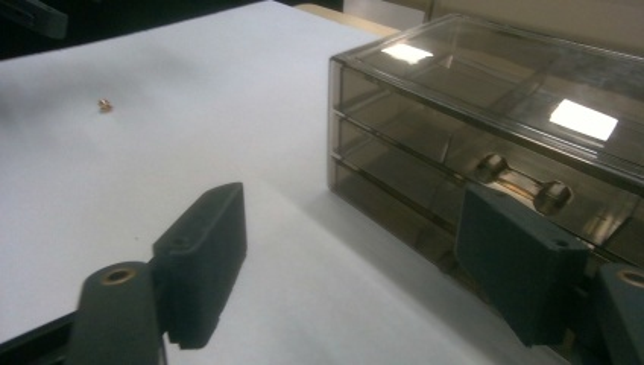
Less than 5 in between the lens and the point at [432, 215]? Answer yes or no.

No.

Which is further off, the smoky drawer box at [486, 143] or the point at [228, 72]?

The point at [228, 72].

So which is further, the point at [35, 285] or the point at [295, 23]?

The point at [295, 23].

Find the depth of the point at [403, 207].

Approximately 8.1 in.

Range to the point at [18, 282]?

Approximately 8.0 in.

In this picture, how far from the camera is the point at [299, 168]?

Approximately 11.0 in.

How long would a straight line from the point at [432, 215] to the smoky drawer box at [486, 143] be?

Approximately 2.2 in.

